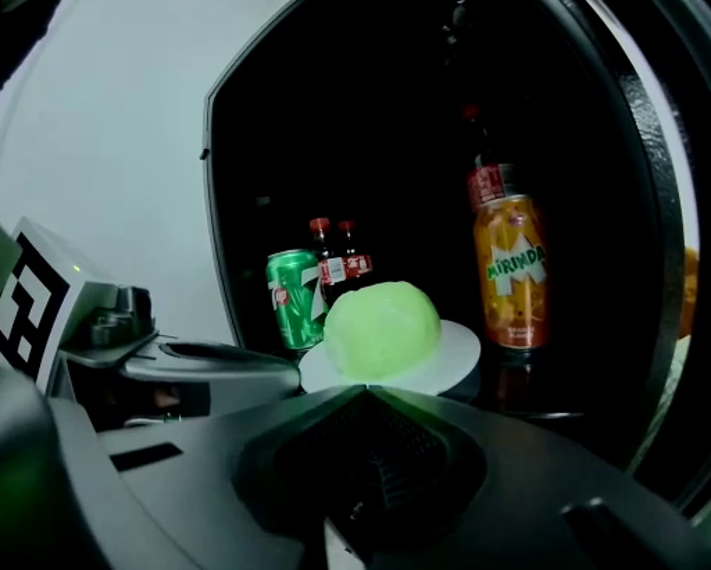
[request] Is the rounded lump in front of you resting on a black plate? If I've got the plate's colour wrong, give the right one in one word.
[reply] White
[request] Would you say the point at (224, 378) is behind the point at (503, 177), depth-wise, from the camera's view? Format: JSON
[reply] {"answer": false}
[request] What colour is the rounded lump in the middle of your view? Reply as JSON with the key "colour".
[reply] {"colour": "light green"}
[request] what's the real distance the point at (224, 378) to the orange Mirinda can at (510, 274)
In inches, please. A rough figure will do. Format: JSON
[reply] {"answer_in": 8}
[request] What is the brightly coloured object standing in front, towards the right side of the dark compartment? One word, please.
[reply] Can
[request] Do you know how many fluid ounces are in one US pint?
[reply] 16 fluid ounces
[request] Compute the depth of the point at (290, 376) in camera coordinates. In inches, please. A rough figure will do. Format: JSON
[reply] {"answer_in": 6}
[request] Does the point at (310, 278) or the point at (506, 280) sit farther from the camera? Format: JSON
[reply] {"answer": "point at (310, 278)"}
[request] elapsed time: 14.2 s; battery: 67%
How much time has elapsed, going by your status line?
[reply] 14.2 s
